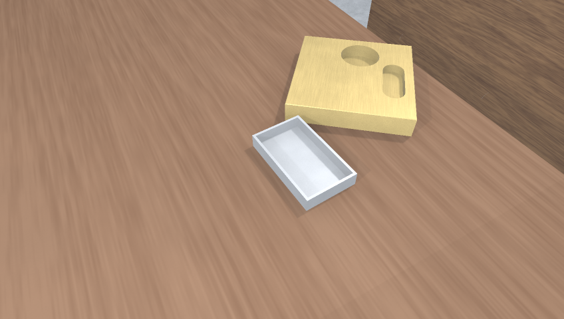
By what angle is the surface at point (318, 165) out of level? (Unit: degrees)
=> Roughly 0°.
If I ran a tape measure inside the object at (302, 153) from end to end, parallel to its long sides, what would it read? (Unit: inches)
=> Roughly 3 inches.
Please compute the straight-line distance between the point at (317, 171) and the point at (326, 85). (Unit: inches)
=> Roughly 4 inches.
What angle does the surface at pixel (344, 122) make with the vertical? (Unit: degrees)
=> Roughly 0°.
